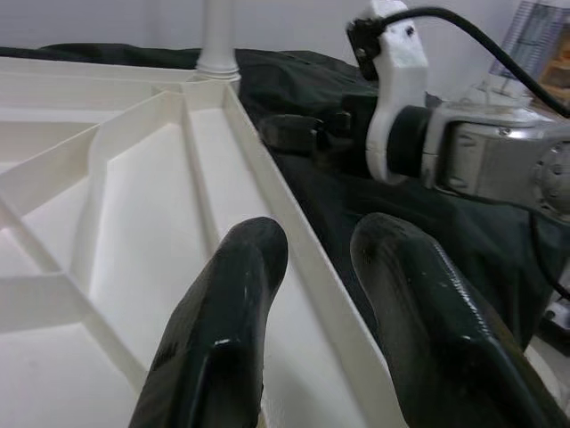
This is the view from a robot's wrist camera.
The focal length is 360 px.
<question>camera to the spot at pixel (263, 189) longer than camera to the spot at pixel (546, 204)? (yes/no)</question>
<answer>yes</answer>
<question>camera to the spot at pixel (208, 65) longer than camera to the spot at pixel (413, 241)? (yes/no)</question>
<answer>yes</answer>
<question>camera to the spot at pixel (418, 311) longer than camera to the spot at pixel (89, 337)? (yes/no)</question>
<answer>no</answer>
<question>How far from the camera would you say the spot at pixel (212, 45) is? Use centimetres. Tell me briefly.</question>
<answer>About 37.9 cm.</answer>
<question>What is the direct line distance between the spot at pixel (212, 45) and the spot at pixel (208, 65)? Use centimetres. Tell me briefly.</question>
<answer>Roughly 2.1 cm in a straight line.</answer>
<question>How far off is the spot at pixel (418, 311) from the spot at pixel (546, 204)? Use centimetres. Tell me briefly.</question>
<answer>18.4 cm</answer>
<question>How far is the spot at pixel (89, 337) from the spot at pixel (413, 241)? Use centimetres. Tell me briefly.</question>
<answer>Somewhere around 13.1 cm.</answer>
